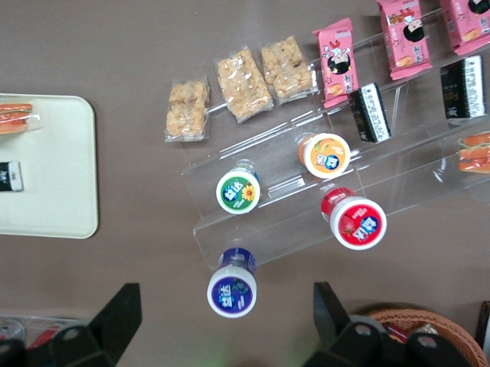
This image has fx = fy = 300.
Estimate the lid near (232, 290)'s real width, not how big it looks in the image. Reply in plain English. The width across the lid near (232, 290) works out to 53 mm.
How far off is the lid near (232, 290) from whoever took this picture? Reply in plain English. The lid near (232, 290) has a depth from the camera of 321 mm.
